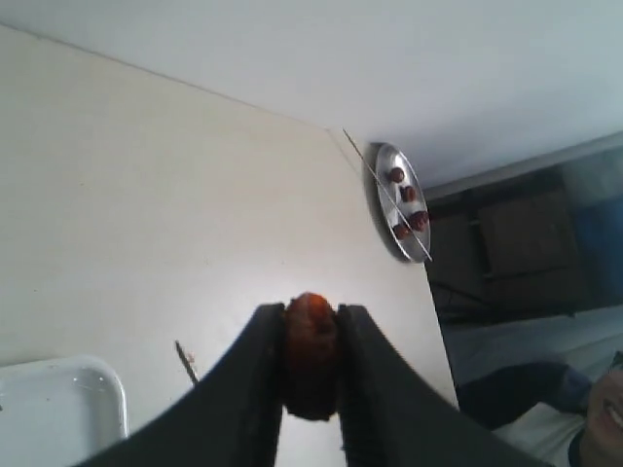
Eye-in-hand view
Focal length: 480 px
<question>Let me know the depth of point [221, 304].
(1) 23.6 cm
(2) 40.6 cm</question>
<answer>2</answer>
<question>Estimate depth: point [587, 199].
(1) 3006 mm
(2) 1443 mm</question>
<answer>1</answer>
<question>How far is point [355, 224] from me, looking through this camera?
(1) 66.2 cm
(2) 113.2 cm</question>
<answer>1</answer>
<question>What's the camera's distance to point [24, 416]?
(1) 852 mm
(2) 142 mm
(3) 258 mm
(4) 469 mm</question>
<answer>3</answer>
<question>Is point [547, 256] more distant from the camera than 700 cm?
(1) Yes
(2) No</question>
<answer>2</answer>
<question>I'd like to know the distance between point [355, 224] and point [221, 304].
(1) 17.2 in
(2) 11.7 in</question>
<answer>2</answer>
